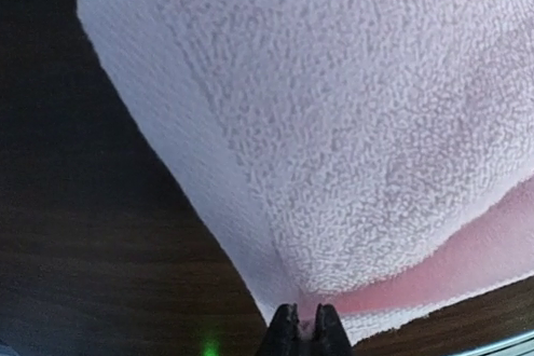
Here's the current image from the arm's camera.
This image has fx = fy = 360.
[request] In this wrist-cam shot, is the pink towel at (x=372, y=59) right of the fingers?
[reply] yep
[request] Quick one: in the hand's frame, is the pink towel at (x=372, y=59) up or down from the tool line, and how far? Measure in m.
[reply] 0.068 up
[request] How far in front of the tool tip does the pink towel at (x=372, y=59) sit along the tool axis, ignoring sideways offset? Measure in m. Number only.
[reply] 0.022
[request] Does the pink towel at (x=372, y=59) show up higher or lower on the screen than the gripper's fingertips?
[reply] higher
